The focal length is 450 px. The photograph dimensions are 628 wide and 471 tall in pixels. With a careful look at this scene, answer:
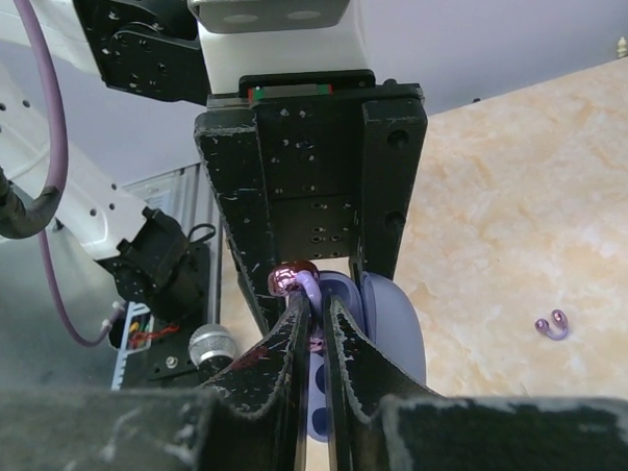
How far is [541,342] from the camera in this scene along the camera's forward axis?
0.427 metres

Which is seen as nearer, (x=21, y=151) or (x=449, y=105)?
(x=21, y=151)

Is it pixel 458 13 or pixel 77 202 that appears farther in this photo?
pixel 458 13

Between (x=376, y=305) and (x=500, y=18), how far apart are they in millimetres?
691

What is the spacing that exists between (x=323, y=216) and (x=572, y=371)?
0.340m

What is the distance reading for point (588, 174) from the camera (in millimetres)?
544

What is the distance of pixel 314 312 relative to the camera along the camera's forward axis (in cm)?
14.0

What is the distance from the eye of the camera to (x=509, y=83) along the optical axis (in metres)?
0.765

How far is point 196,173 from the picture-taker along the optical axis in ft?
2.591

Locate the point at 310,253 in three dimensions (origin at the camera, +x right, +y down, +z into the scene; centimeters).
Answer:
(-0.1, 0.8, 20.9)

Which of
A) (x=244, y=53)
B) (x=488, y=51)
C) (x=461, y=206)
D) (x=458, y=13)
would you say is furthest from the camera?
(x=488, y=51)

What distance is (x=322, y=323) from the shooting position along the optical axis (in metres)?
0.140

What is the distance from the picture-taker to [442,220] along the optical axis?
56.4 centimetres

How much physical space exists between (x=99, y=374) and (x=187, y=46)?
463 mm

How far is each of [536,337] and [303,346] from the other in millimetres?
396

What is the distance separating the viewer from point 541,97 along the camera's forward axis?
0.669 m

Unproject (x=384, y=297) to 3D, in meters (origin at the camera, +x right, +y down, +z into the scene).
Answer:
(0.025, 0.022, 0.156)

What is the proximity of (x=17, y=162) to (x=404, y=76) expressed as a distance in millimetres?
564

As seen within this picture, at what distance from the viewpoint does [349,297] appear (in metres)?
0.157

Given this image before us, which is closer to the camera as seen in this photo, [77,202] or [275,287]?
[275,287]

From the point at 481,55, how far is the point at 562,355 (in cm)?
51.2

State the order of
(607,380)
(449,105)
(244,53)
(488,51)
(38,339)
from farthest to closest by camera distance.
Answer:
(449,105) > (488,51) > (38,339) > (607,380) > (244,53)

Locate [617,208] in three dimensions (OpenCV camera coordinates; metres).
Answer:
(0.348, -0.031, 0.501)
